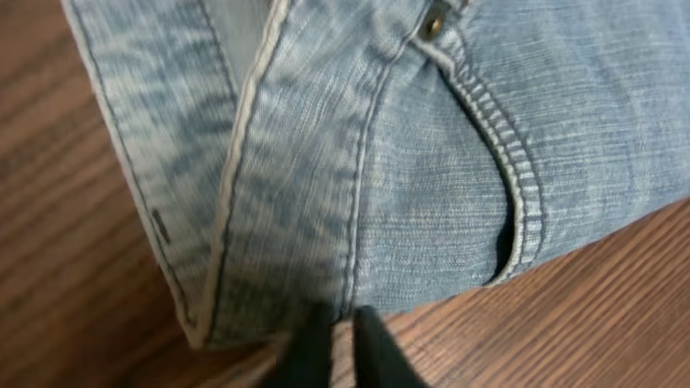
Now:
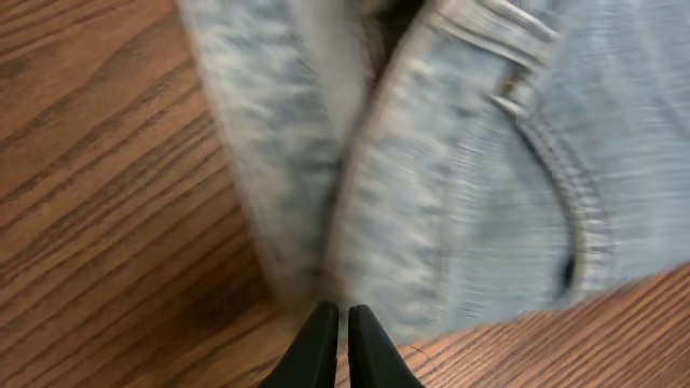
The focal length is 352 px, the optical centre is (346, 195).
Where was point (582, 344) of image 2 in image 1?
[549, 330]
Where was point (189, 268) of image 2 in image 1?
[97, 272]
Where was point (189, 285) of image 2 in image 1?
[97, 291]
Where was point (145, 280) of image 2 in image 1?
[38, 290]
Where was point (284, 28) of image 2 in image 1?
out of view
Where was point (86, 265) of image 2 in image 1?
out of view
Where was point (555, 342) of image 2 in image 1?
[522, 329]
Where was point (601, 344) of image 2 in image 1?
[567, 328]
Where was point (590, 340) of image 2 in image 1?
[556, 325]
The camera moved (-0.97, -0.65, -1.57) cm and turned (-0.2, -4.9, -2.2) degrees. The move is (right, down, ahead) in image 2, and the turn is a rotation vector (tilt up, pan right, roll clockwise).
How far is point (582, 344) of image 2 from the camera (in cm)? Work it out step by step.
Match in image 1: (549, 330)
Lens distortion: small
With the camera's turn undone = (549, 330) rotated by (0.2, 4.9, 2.2) degrees = (585, 345)
Shift in x = 585 − 582 = 3 px, too small to triangulate
Estimated depth ≈ 15.0 cm
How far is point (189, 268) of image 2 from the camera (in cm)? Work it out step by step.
Match in image 1: (97, 272)
Lens distortion: small
With the camera's turn undone = (97, 272) rotated by (0.2, 4.9, 2.2) degrees = (137, 258)
Shift in x = 137 − 189 = -52 px
Pixels from centre = 137 − 346 = -209 px
Depth = (focal length × move right − pixels from centre × move ahead) / shift = (352 × (-0.97) − (-209) × (-1.57)) / (-52) = (-341.44 − 328.13) / (-52) = -669.57 / (-52) = 12.9 cm
